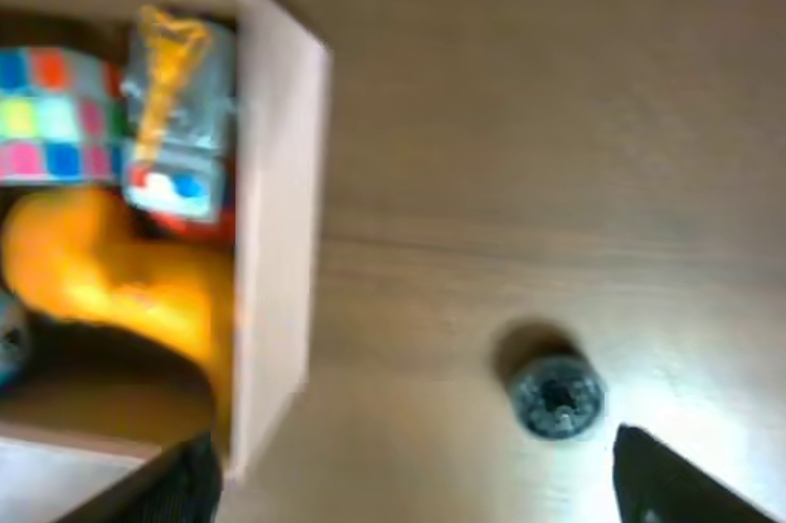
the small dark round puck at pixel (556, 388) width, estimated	0.047 m
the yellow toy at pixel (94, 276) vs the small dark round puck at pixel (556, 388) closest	The yellow toy
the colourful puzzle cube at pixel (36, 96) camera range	0.216 m
